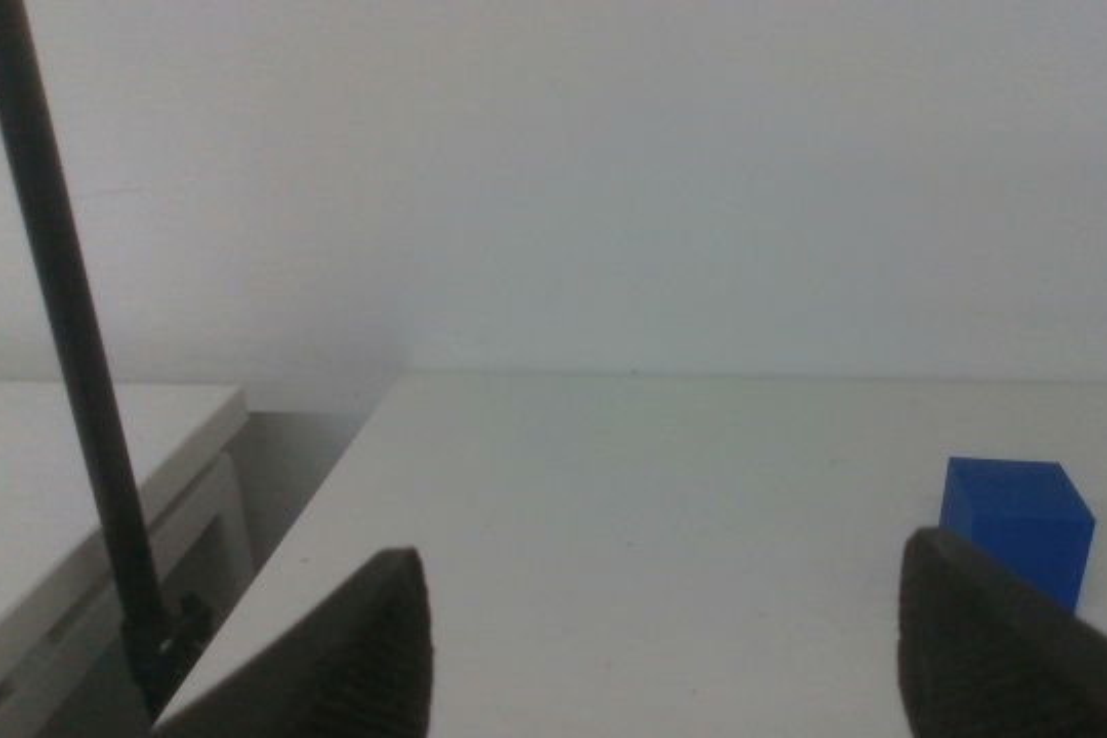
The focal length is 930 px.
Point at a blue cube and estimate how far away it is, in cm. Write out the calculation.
Pixel: (1013, 527)
Edges: (949, 460), (1088, 555)
Size in the image = √((1088 − 949)² + (555 − 460)²) = 168 px
Real size ≈ 7.1 cm
Depth = focal length × real size / size in the image = 930 × 7.1 / 168 = 39.3 cm
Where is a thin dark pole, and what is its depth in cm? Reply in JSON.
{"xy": [72, 326], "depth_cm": 43.5}
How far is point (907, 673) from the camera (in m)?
0.116
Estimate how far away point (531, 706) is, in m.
0.374
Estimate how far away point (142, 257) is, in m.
0.663
